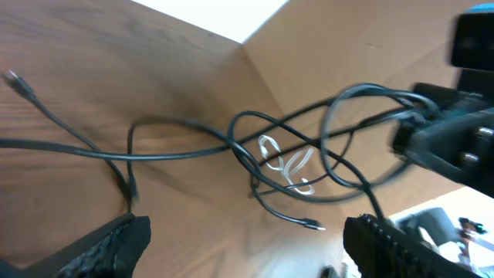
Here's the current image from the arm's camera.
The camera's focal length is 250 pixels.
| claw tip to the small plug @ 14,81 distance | 33.5 cm |
